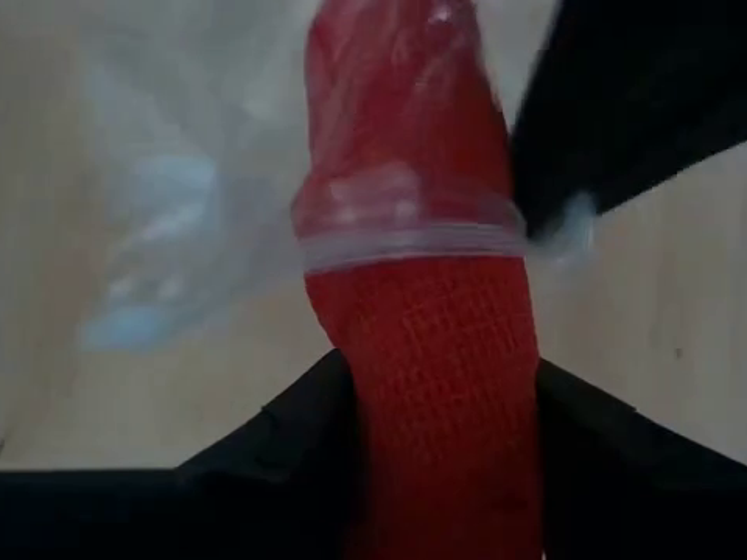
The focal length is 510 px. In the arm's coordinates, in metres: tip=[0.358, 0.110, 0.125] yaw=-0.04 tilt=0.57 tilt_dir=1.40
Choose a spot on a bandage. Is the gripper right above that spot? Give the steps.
Bandage: pixel (416, 343)
Where the gripper would land: (431, 367)
Offset right in the image ≈ -0.006 m
Offset up in the image ≈ 0.003 m
Image right, in the arm's axes = (cos(yaw), sin(yaw)) = (cos(-0.04), sin(-0.04)) = (0.999, -0.040)
Image up, in the arm's axes = (-sin(yaw), cos(yaw)) = (0.040, 0.999)
Move = offset right × image right + offset up × image up = -0.006 × (0.999, -0.040) + 0.003 × (0.040, 0.999) = (-0.006, 0.003) m
New position = tip + move = (0.358, 0.110) + (-0.006, 0.003) = (0.352, 0.113) m
Distance to move = √((-0.006)² + 0.003²) = 0.007 m
Lined up (within 0.02 m)? 0.007 < 0.02, so yes
